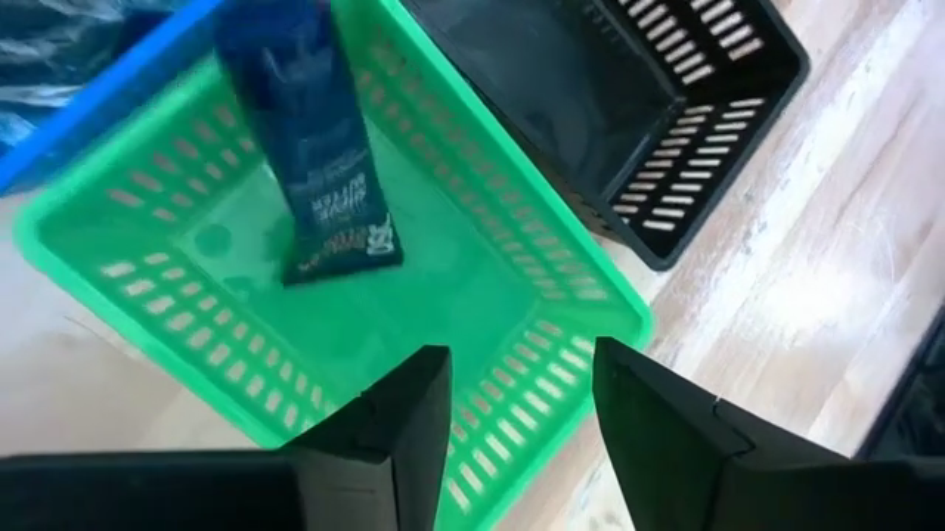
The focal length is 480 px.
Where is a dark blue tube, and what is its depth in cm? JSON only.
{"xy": [315, 162], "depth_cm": 14.4}
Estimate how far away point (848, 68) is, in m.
0.291
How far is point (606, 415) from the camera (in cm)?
9.6
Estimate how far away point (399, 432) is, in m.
0.063
